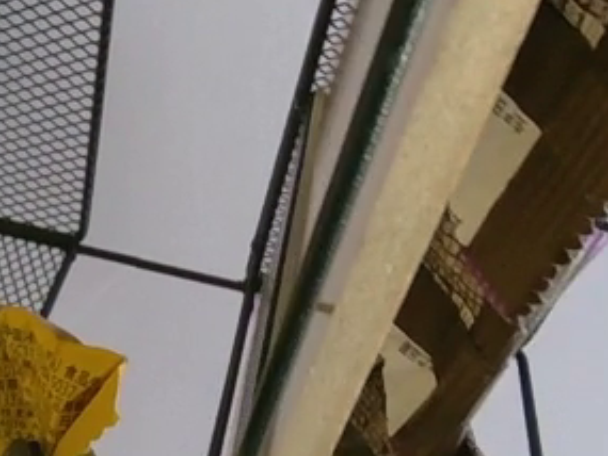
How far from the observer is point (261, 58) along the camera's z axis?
46.2 centimetres

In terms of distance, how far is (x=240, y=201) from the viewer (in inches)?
17.70

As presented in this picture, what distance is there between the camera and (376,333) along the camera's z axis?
121 millimetres

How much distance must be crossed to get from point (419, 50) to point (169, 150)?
1.186 feet

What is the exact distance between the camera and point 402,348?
172 millimetres

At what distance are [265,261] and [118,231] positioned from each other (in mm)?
150

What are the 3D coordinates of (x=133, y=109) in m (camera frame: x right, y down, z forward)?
(-0.084, -0.058, 0.453)

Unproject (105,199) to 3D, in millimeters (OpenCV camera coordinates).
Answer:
(-96, -15, 443)

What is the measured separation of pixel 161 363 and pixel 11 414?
0.971 feet

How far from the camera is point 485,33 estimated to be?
0.097 metres

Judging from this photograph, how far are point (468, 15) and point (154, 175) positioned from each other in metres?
0.363

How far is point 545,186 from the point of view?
13.1cm

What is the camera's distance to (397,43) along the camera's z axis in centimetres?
9.8

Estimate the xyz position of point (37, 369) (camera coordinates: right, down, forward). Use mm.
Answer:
(-41, 22, 139)

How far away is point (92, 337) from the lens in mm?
431

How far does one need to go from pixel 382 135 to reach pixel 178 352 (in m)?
0.345

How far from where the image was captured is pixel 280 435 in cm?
13.4

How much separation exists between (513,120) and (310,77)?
0.143 metres
